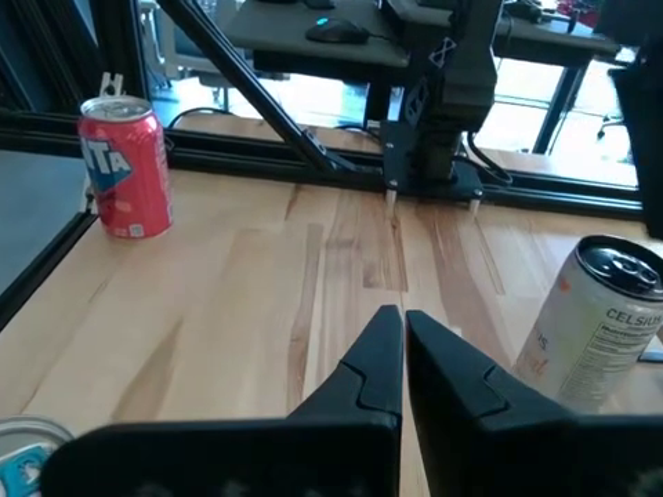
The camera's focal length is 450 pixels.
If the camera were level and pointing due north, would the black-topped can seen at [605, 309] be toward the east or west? East.
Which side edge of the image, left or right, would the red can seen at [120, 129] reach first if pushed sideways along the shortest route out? Left.
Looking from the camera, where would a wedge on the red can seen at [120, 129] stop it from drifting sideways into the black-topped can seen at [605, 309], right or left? Right.
